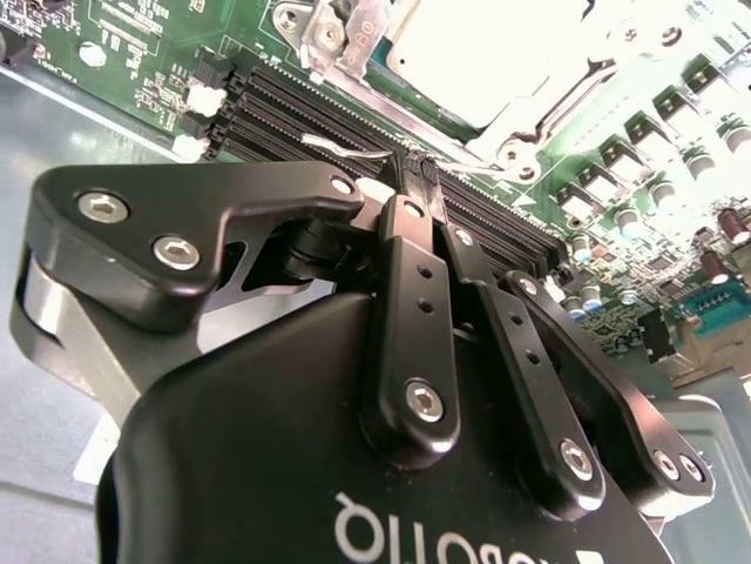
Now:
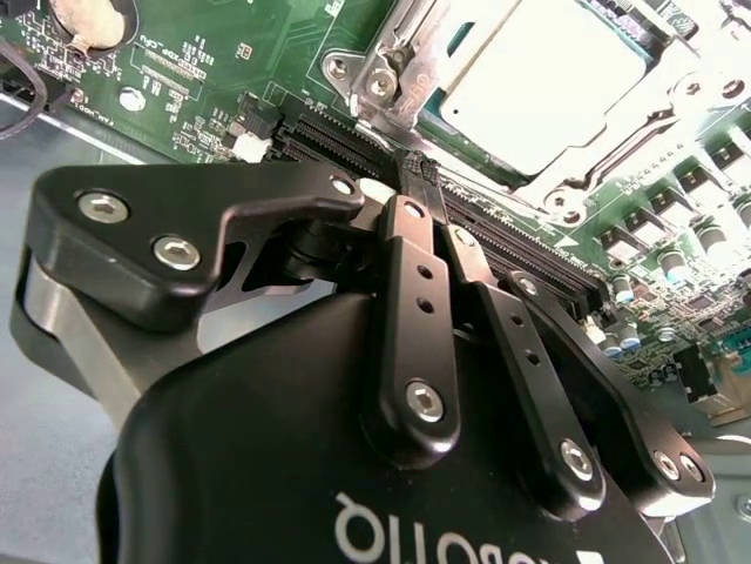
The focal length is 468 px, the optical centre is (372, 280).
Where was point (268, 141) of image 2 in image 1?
[221, 92]
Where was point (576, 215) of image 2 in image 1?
[531, 172]
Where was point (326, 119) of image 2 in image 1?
[281, 73]
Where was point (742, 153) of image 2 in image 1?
[684, 103]
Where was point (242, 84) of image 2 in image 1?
[198, 37]
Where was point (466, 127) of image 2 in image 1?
[415, 79]
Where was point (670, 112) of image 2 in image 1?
[612, 61]
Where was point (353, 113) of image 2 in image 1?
[304, 65]
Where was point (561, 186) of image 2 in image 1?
[511, 138]
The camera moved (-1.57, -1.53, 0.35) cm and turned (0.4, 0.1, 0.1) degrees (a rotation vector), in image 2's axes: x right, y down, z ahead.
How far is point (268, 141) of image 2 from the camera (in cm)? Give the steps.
Same point in image 1: (221, 92)
Lens distortion: small
With the camera's turn undone = (221, 92) rotated by (-0.4, -0.1, -0.1) degrees = (220, 96)
Disparity in x = 220 - 268 = -48 px
Pixels from centre = 220 - 372 = -152 px
Depth = (focal length * move right - pixels from centre * move ahead) / disparity = (468 * (-1.57) - (-152) * 0.35) / (-48) = (-734.76 - (-53.2)) / (-48) = -681.56 / (-48) = 14.2 cm
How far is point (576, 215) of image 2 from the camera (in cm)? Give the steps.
Same point in image 1: (531, 172)
Lens distortion: small
With the camera's turn undone = (531, 172) rotated by (-0.4, -0.1, -0.1) degrees = (530, 175)
Disparity in x = 530 - 576 = -46 px
Pixels from centre = 530 - 372 = 158 px
Depth = (focal length * move right - pixels from centre * move ahead) / disparity = (468 * (-1.57) - 158 * 0.35) / (-46) = (-734.76 - 55.3) / (-46) = -790.06 / (-46) = 17.2 cm
